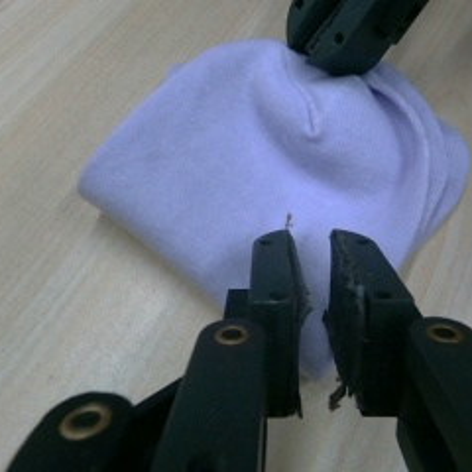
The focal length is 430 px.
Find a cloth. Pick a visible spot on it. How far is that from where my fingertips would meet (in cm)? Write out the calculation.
Where the fingertips would meet: pixel (316, 260), depth ≈ 11.2 cm
Cloth: pixel (260, 140), depth ≈ 12.1 cm
Forward = object depth - fingertip depth = 12.1 - 11.2 = 0.9 cm
Right of the fingertips ≈ -1.5 cm
Down from the fingertips ≈ -3.3 cm
Total distance = √(forward² + right² + down²) = √(0.9² + (-1.5)² + (-3.3)²) = 3.7 cm
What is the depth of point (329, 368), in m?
0.103
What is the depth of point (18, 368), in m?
0.109
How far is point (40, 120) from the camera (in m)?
0.140
